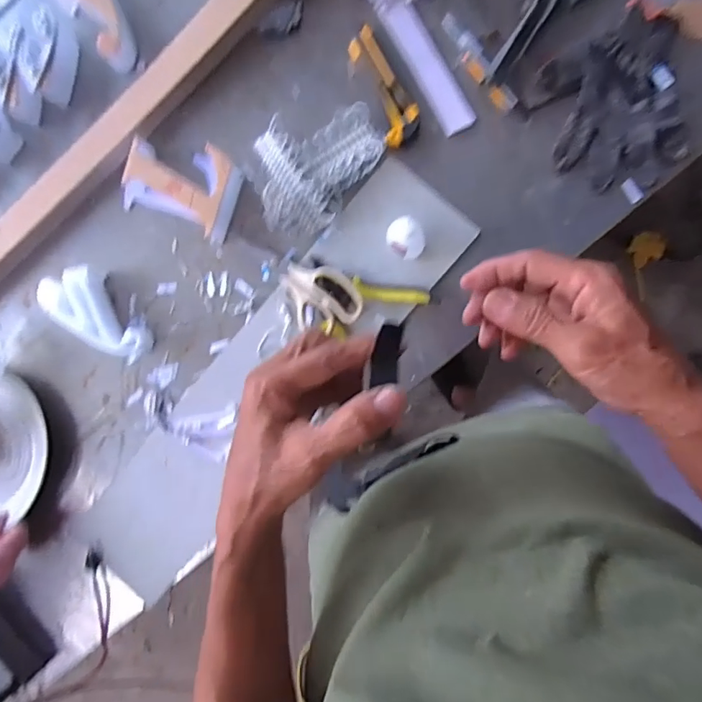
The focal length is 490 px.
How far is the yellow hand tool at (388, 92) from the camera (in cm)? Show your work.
Edge pixels: (358, 31), (409, 141)
True span across the line of sight ≈ 13.9 cm
Span in the image = √((409 − 358)² + (141 − 31)²) = 121 px
Depth = focal length × true span ÷ span in the image = 490 × 13.9 ÷ 121 = 56.3 cm
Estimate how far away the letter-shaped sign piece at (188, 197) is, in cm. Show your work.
Edge pixels: (125, 164), (237, 201)
True span across the line of sight ≈ 13.9 cm
Span in the image = √((237 − 125)² + (201 − 164)²) = 118 px
Depth = focal length × true span ÷ span in the image = 490 × 13.9 ÷ 118 = 57.7 cm
